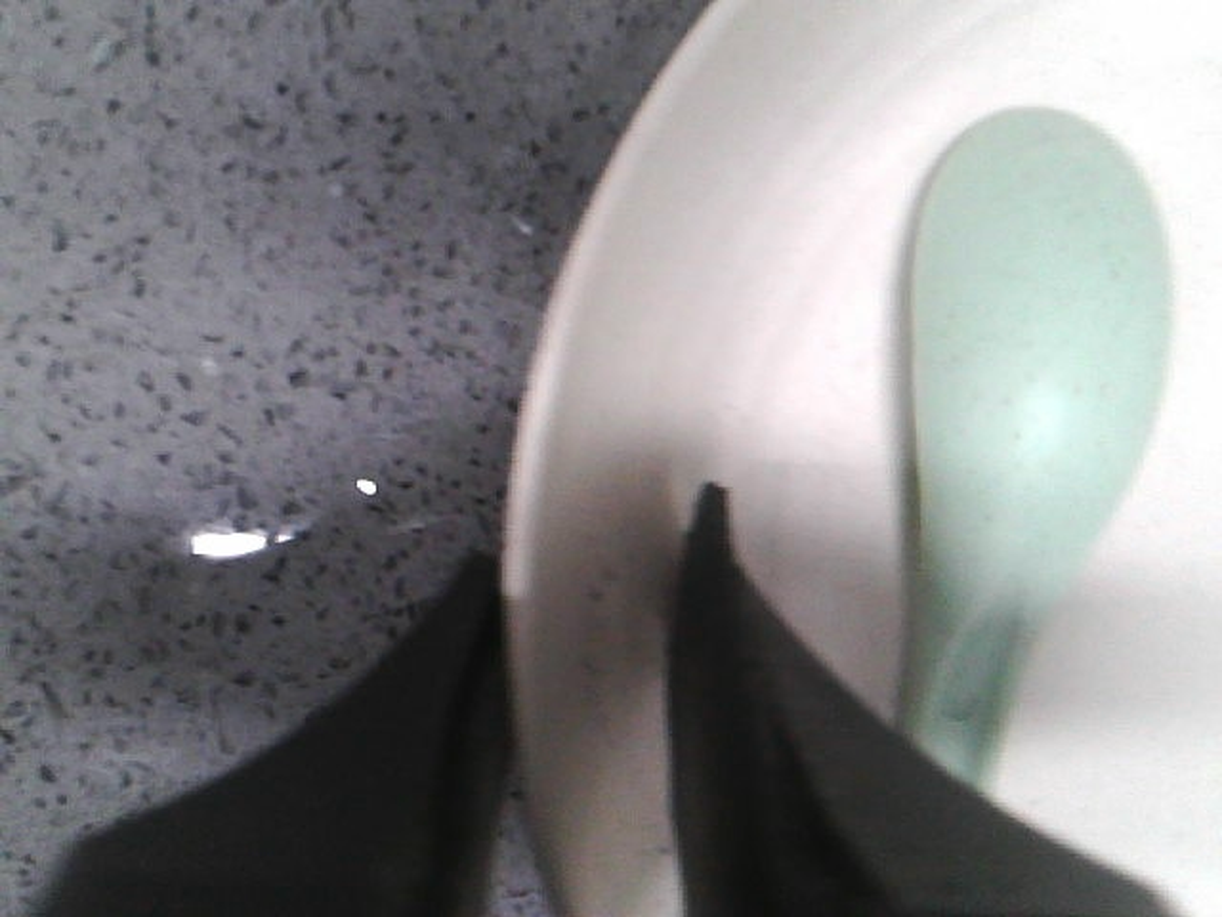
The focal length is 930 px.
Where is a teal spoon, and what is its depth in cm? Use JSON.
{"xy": [1041, 276], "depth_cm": 13.0}
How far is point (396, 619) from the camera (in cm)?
13.2
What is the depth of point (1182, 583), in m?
0.140
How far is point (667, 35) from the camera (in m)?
0.132
